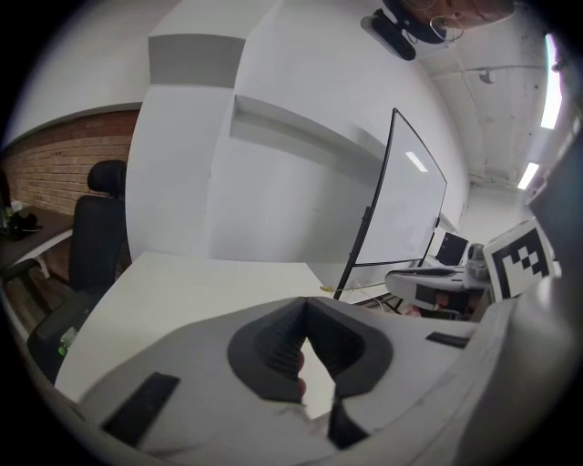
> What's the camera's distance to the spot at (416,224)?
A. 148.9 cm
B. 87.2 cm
B
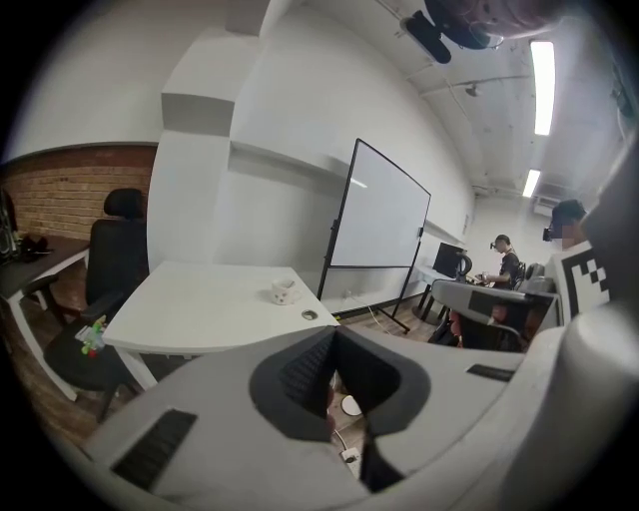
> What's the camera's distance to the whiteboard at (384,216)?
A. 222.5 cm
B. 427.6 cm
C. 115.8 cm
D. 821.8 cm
C
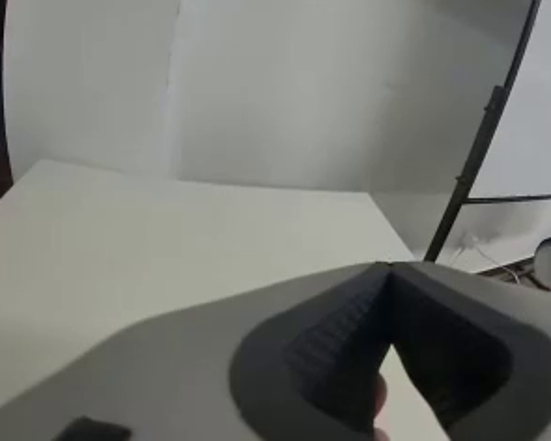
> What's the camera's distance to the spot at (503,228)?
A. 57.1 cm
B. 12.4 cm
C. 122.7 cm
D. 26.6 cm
C
